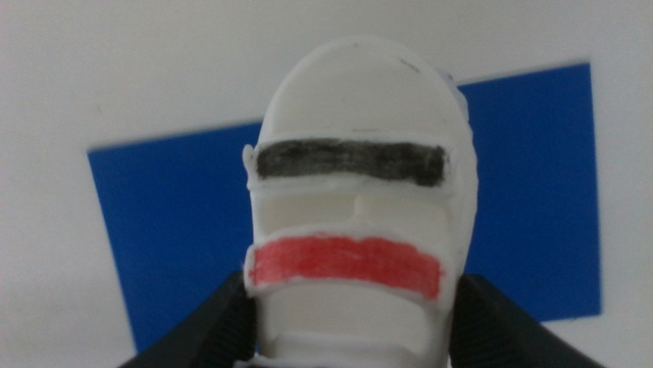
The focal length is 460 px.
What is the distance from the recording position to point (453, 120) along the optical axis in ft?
0.570

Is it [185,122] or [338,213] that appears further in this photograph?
[185,122]

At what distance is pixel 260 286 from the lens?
98 mm

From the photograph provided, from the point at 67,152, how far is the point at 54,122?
0.013 m

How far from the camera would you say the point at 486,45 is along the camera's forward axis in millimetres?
172

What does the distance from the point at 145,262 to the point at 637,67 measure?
204 millimetres

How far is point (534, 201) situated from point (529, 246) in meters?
0.018

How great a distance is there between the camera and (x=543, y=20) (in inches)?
6.64

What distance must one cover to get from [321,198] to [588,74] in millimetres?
128

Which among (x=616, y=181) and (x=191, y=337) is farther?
(x=616, y=181)

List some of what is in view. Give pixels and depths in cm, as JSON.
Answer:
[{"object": "white shoe", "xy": [351, 235], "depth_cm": 9.4}]

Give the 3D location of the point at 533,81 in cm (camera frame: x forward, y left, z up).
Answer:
(17.2, -7.9, 3.9)

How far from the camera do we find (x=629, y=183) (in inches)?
6.88

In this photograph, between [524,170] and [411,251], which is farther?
[524,170]

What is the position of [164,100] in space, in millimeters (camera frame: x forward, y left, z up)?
(181, 61, 33)

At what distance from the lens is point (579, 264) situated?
0.590 feet

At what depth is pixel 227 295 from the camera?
99 millimetres

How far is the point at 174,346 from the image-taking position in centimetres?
8.0
